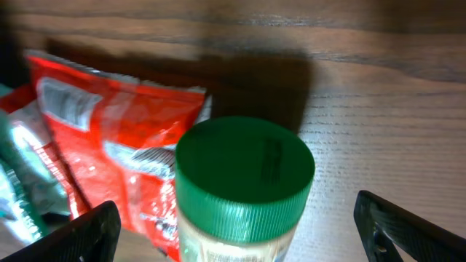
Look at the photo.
lateral delta fingertips to the barcode at <68, 102>
Tell me briefly.

9.0 centimeters left or so.

How much further along its pointing direction must the tool tip go to reach the level of the barcode at <68, 102>? Tell me briefly.

It's 5.2 centimeters.

